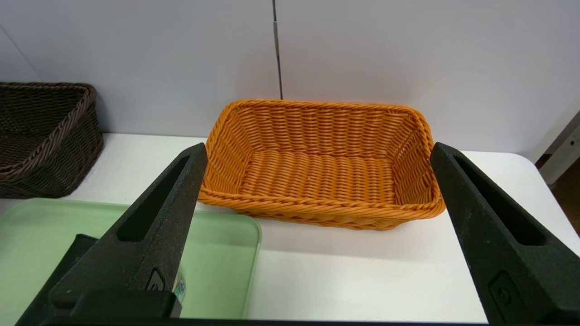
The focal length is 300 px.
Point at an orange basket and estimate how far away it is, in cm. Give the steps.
Location: (319, 163)
Endpoints: (320, 225), (325, 102)
Span in pixels = √((325 − 320)² + (225 − 102)²) = 123 px
Physical span ≈ 18.2 cm
Distance = focal length × physical span ÷ span in pixels = 300 × 18.2 ÷ 123 = 44.4 cm
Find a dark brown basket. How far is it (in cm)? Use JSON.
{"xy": [51, 136], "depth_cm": 39.8}
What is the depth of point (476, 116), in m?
0.447
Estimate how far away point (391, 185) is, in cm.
43.2
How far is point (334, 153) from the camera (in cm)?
48.3
